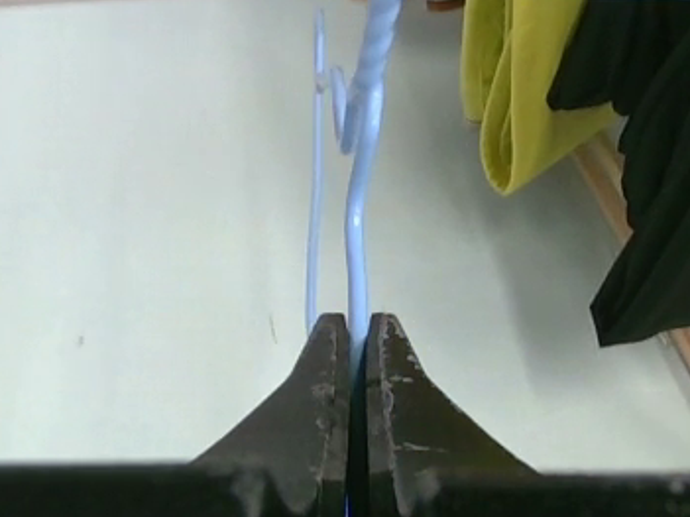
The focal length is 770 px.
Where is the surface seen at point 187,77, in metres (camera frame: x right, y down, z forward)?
(-0.145, -0.167, 0.709)

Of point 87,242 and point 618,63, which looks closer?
point 618,63

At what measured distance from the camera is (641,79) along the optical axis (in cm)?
43.5

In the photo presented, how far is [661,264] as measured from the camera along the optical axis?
0.380m

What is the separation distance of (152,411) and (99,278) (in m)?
0.120

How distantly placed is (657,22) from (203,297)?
36.5 cm

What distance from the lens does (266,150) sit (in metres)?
0.667

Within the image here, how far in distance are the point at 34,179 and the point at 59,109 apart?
0.080m

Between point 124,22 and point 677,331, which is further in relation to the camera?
point 124,22

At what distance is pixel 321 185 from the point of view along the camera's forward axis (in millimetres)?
632

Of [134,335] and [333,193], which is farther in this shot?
[333,193]

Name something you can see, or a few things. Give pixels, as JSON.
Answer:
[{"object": "wire", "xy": [360, 215]}]

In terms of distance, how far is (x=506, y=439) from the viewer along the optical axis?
1.760ft

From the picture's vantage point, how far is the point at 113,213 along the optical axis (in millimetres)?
624

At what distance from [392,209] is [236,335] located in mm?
167

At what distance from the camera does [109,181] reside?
64.1 cm

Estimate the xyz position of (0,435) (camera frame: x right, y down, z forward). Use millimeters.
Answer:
(-230, 118, 522)

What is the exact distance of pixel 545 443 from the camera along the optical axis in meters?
0.537
